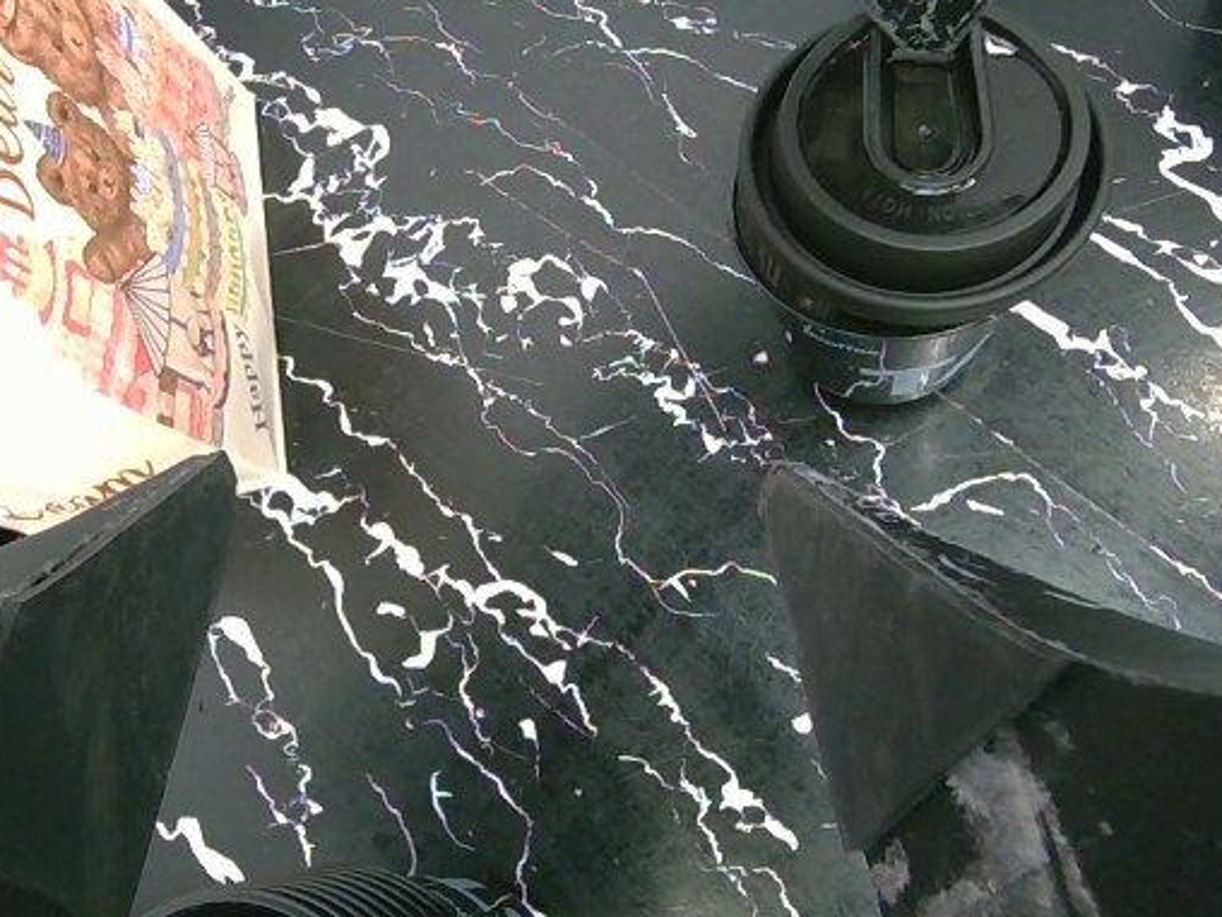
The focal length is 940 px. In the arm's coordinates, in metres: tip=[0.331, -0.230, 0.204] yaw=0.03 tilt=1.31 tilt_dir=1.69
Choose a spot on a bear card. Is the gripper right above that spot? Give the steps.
Bear card: pixel (6, 287)
Where the gripper would land: (677, 654)
Error right in the image ≈ -0.160 m
Error up in the image ≈ 0.085 m
Image right, in the arm's axes = (cos(yaw), sin(yaw)) = (cos(0.03), sin(0.03)) = (1.000, 0.030)
Image up, in the arm's axes = (-sin(yaw), cos(yaw)) = (-0.030, 1.000)
Move = error right * image right + error up * image up = -0.160 * (1.000, 0.030) + 0.085 * (-0.030, 1.000) = (-0.163, 0.080) m
Target = tip + move = (0.331, -0.230) + (-0.163, 0.080) = (0.168, -0.150) m
Distance to move = sqrt((-0.163)^2 + 0.080^2) = 0.182 m
Lined up (within 0.02 m)? 0.182 >= 0.02, so no
